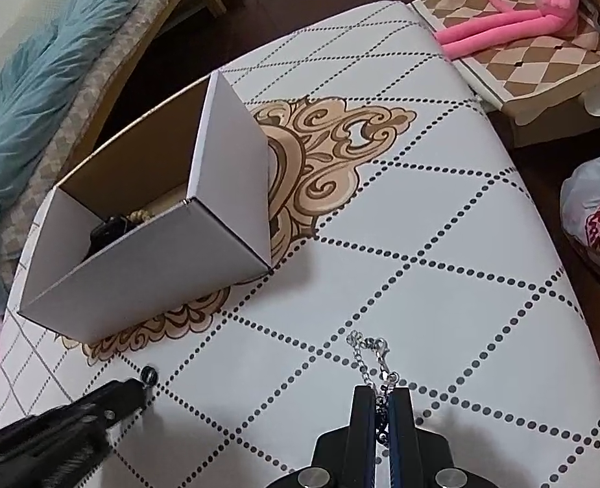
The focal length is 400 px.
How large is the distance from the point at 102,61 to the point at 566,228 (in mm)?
1163

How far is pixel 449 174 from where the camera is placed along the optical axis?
203mm

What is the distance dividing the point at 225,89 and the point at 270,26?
5.318ft

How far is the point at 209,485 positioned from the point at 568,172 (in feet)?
2.35

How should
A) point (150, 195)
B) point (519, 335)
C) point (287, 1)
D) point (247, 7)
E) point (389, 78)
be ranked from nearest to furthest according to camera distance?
point (519, 335)
point (389, 78)
point (150, 195)
point (287, 1)
point (247, 7)

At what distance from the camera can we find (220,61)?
160.9cm

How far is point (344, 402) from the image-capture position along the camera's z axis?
0.547 ft

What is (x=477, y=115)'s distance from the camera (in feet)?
0.72

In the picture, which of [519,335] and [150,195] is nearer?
[519,335]

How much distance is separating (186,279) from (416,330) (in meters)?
0.13

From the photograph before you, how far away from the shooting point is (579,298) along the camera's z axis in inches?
19.56

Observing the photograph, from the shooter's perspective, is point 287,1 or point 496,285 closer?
point 496,285

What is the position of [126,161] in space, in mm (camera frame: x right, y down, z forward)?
(-138, -67, 292)

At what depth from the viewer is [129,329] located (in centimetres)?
26.3

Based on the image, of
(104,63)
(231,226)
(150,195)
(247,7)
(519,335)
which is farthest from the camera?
(247,7)

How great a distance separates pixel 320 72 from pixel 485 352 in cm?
26.3

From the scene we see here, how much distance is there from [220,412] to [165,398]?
4.6cm

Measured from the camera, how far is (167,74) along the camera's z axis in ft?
6.05

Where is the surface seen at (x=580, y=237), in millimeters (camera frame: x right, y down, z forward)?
(379, -20, 452)

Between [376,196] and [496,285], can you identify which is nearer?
[496,285]

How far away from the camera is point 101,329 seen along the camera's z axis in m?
0.26

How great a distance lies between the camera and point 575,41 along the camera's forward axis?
1.728 feet

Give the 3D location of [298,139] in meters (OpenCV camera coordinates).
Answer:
(-0.003, -0.074, 0.278)
